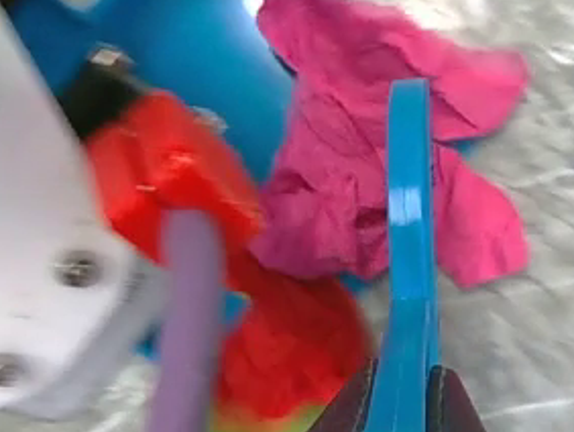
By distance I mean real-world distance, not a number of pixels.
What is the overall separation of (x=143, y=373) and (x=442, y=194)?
0.12m

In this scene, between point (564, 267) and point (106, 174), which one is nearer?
point (106, 174)

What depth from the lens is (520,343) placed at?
25.0 centimetres

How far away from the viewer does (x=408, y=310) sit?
0.14m

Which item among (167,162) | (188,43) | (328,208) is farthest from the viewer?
(188,43)

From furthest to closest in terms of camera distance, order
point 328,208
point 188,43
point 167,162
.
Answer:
1. point 188,43
2. point 328,208
3. point 167,162

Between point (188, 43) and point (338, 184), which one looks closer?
point (338, 184)

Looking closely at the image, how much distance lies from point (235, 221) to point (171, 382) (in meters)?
0.03

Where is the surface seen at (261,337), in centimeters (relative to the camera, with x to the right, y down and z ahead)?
(-0.7, 3.5, 23.3)

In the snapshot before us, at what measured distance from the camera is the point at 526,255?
247 millimetres

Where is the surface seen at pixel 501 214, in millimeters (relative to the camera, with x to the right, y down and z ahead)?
(66, -1, 240)

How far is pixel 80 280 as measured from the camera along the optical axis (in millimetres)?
124

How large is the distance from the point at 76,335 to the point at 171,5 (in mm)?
153

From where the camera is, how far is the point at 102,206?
11.0 centimetres

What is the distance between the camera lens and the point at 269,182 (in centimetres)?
24.5

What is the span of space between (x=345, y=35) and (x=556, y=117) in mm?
70

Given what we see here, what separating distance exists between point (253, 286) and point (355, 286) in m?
0.04

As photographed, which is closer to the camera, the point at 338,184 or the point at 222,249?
the point at 222,249

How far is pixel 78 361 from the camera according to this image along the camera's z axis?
0.434ft

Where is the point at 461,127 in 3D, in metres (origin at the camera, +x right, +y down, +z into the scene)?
(0.053, -0.027, 0.242)

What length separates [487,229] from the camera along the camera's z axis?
239 mm

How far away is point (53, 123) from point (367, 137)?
131 mm

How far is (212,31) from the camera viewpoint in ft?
0.85
